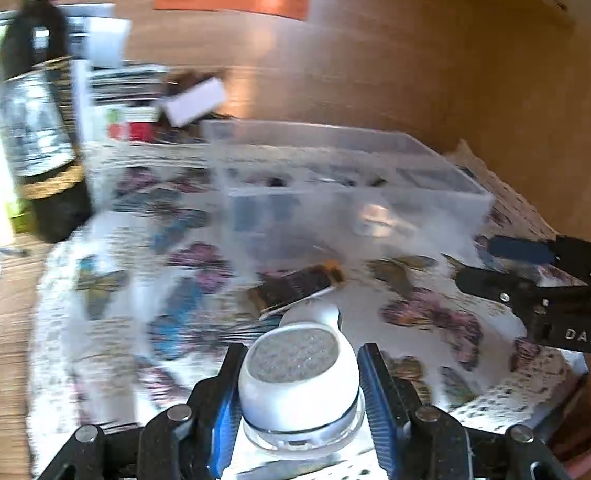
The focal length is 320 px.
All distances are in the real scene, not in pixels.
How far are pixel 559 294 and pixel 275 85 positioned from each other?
426 millimetres

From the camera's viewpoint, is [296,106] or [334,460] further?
[296,106]

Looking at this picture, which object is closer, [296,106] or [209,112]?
[209,112]

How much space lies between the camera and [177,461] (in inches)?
2.11

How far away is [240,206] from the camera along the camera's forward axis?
19.9 cm

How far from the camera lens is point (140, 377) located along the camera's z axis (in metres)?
0.151

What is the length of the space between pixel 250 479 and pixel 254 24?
471 mm

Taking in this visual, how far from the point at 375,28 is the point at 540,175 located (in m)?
0.338

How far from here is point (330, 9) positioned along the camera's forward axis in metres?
0.376

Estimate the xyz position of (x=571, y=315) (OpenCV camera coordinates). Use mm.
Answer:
(137, 34, 113)

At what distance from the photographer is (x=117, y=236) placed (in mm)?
244

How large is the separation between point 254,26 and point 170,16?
0.373 ft

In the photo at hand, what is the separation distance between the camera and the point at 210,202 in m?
0.309

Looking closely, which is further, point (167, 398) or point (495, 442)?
point (167, 398)

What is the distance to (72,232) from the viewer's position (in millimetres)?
247

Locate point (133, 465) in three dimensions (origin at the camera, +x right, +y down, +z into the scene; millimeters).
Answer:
(-42, 55, 58)

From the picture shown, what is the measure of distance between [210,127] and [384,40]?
330mm

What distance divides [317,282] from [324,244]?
0.100 feet

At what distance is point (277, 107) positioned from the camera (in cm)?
45.0

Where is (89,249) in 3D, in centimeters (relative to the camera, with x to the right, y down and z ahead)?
(-17.2, 0.4, 22.9)

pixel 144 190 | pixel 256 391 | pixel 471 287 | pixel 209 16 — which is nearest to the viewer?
pixel 256 391

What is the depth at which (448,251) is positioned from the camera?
312 mm

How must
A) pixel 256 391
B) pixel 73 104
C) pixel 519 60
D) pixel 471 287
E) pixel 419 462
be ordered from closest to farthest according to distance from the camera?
pixel 419 462 < pixel 256 391 < pixel 471 287 < pixel 73 104 < pixel 519 60
